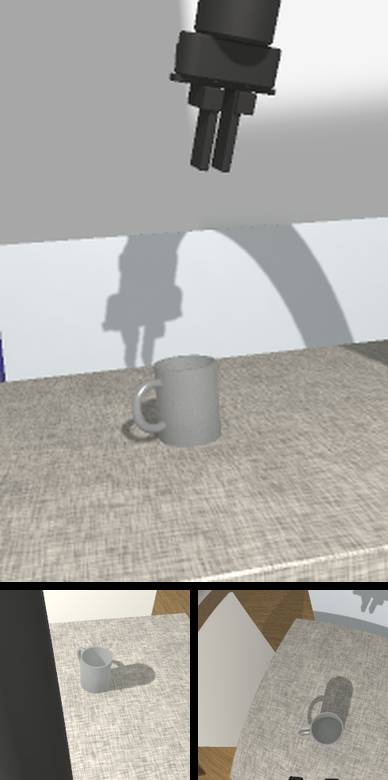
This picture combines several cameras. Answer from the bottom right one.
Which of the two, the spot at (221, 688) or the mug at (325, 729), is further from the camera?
The spot at (221, 688)
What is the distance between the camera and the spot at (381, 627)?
21.7 in
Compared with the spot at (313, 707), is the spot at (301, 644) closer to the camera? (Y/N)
N
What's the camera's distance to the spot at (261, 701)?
18.0 in
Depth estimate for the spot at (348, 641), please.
17.5 in
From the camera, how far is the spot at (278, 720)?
16.5 in
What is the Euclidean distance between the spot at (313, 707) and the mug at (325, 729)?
2.7 in
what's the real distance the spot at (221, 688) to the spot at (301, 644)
16.6 in
